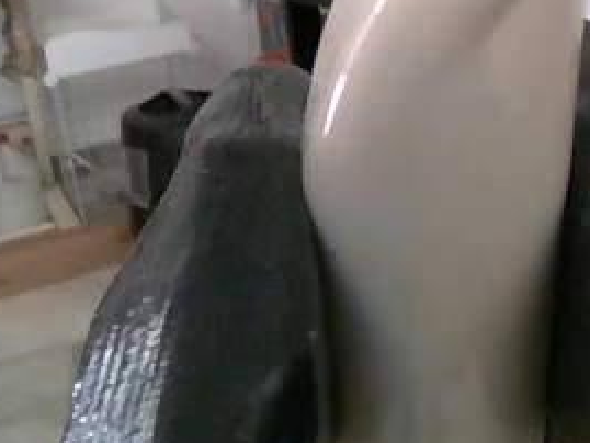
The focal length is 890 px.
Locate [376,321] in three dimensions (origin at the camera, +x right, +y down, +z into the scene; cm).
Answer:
(0.6, 0.7, 7.0)

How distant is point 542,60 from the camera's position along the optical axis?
0.059 m

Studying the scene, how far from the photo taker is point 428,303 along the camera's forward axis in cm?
6.9

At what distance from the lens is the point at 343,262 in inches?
2.66

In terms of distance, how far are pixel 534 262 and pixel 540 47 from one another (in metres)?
0.017

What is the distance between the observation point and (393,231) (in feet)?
0.213

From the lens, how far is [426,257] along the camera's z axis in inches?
2.60

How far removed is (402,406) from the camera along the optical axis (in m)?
0.074

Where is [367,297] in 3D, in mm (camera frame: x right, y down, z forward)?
(6, 6, 69)

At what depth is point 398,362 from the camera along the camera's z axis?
0.072m

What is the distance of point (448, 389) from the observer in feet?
0.241

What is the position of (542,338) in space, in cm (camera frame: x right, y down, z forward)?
(2.0, 0.9, 7.2)

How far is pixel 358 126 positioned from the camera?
0.061m
